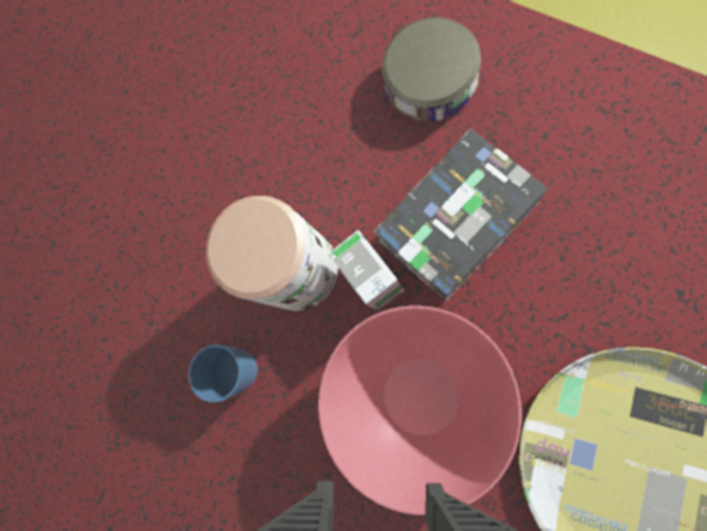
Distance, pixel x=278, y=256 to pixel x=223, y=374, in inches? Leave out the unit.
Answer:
6.4
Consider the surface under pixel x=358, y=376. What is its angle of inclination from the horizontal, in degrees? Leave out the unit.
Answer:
53
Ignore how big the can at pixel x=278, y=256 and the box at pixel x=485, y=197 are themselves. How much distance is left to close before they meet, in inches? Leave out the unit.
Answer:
1.7
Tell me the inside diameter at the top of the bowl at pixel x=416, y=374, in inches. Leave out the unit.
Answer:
5.4
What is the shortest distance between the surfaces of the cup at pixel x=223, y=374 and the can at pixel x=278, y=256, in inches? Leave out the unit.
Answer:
1.9
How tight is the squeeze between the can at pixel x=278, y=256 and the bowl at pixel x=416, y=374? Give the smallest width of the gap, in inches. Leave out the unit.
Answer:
1.9
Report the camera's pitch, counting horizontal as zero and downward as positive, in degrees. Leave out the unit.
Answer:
75
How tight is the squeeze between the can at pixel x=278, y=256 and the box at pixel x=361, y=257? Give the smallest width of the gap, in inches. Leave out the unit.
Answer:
0.3
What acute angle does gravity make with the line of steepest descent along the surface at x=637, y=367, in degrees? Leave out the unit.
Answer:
75
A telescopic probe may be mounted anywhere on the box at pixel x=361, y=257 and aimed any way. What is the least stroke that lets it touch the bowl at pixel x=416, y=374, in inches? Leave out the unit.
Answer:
0.5
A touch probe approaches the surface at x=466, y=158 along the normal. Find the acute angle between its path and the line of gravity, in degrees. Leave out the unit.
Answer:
0
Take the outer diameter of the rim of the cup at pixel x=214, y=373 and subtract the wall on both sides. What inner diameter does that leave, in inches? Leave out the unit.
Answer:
1.7
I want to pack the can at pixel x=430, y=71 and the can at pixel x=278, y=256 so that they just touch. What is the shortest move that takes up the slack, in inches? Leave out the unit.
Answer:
5.3
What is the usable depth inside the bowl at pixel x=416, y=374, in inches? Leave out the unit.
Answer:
2.8
